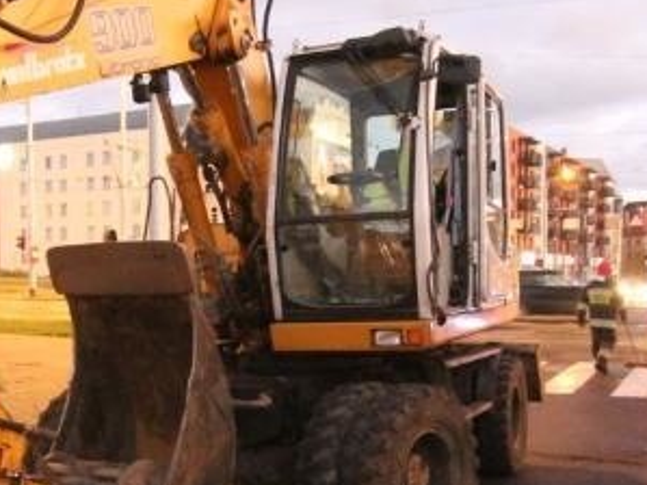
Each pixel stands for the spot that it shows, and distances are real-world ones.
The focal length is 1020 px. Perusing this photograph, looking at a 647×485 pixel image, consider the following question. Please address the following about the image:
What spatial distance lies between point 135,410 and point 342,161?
2434 millimetres

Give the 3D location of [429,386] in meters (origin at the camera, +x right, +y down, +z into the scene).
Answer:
(0.66, 0.91, 6.46)

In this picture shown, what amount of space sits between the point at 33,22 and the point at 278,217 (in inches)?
104

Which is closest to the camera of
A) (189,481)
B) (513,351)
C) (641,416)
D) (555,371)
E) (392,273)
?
(189,481)

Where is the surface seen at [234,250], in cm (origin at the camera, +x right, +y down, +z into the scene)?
(-66, 6, 744)

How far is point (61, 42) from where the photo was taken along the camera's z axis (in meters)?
4.64

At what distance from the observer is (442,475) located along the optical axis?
6.46 m

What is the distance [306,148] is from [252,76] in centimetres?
61

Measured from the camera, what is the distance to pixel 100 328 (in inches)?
214

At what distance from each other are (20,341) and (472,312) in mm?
15510

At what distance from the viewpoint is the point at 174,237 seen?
7371 millimetres

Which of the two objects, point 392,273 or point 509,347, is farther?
point 509,347

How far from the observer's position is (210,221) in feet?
24.0

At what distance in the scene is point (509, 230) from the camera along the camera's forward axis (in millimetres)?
8620

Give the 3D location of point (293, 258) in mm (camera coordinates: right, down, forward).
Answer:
(-211, 114, 6847)

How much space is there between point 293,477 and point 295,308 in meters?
1.23

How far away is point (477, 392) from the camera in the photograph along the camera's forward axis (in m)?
8.41

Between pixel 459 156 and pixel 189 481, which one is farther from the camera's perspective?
pixel 459 156

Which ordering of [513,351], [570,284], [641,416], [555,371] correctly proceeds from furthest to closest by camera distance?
[570,284] > [555,371] > [641,416] > [513,351]

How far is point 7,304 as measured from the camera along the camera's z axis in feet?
127

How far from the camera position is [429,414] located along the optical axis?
6152 mm

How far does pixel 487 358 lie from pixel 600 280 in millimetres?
12051

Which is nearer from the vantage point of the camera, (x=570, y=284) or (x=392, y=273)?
(x=392, y=273)
